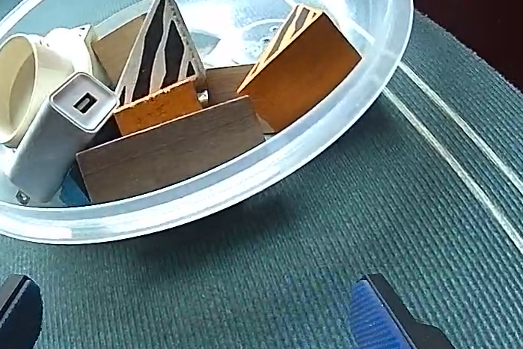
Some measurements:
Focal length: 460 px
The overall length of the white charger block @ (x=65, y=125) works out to 5.2 cm.
